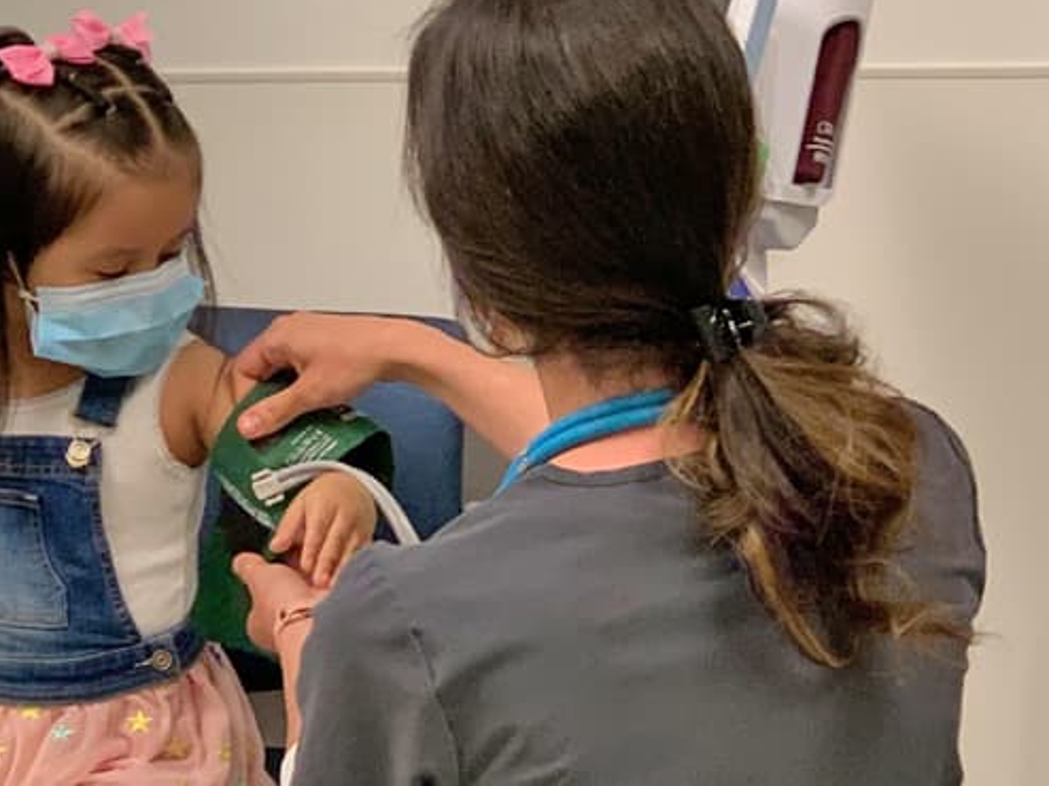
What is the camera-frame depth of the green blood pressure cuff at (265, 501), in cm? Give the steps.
Edge pixels: (258, 383), (258, 653)
Real span parallel to the image plane ≈ 22.4 cm
Apparent span = 653 − 383 = 270 px
Focal length ≈ 1500 px
Distance = focal length × real span / apparent span = 1500 × 22.4 / 270 = 124.4 cm
